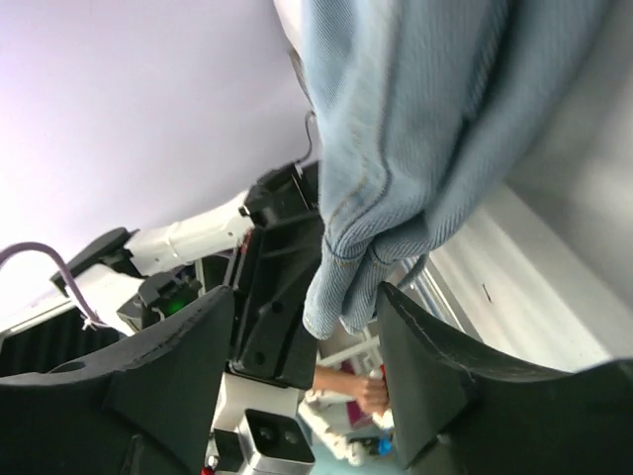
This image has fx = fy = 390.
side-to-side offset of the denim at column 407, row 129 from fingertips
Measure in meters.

right by 0.029

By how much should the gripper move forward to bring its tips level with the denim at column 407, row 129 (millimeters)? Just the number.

8

